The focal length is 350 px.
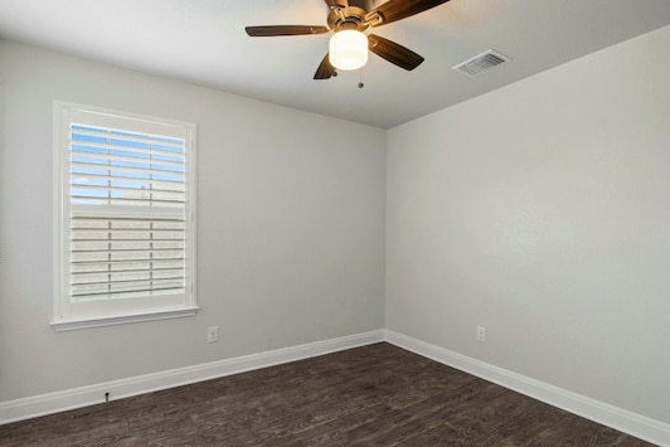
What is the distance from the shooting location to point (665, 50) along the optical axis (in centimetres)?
236

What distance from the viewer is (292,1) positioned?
2.05 m

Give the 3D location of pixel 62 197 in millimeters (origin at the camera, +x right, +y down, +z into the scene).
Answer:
(-2002, -190, 2550)

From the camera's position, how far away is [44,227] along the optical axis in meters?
2.49

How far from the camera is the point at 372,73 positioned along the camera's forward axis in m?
2.92

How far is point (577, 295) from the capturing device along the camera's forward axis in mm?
2700

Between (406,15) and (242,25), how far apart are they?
1078mm

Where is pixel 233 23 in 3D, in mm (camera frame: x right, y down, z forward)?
(-634, -1241, 2249)

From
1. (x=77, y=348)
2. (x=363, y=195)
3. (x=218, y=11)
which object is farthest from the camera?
(x=363, y=195)

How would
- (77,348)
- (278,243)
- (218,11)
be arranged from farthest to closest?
(278,243), (77,348), (218,11)

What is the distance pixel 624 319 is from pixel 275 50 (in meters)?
3.07

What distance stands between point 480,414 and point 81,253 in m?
3.22

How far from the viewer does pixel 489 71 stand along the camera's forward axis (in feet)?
9.49

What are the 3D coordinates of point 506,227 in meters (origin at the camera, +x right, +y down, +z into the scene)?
(1.53, 0.04, 3.18)

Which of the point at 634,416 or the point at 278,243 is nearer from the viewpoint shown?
the point at 634,416

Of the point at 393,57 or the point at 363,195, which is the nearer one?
the point at 393,57

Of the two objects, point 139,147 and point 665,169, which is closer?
point 665,169

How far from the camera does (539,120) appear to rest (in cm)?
298

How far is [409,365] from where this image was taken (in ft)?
11.5

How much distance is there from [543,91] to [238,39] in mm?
2390

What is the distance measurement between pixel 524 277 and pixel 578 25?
185cm

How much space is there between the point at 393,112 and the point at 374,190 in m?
0.94

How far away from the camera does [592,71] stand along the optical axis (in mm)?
2669
